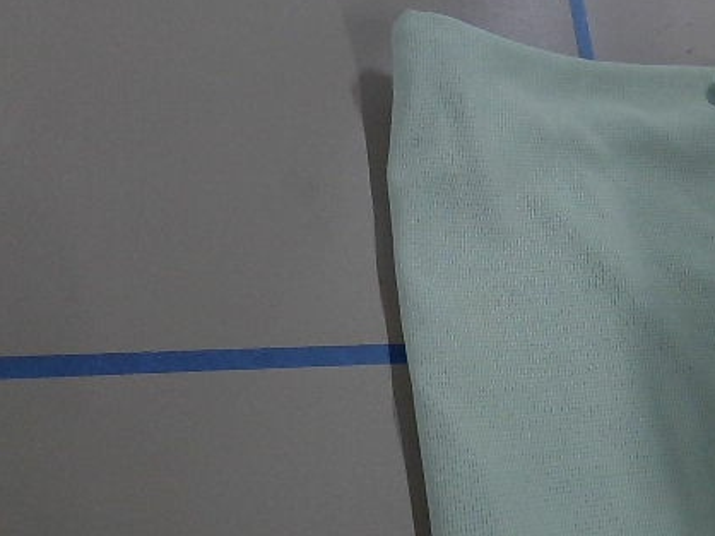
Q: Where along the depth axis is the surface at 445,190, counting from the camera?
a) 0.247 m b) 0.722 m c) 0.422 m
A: c
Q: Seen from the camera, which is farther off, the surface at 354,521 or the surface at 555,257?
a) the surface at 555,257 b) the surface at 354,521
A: a
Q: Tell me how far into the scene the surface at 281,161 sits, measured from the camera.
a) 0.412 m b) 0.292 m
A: a
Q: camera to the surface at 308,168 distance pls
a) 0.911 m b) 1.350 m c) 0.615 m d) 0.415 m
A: d
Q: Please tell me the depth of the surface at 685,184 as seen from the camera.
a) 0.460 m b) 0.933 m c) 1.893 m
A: a
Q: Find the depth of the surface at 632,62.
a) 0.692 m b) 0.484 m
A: b
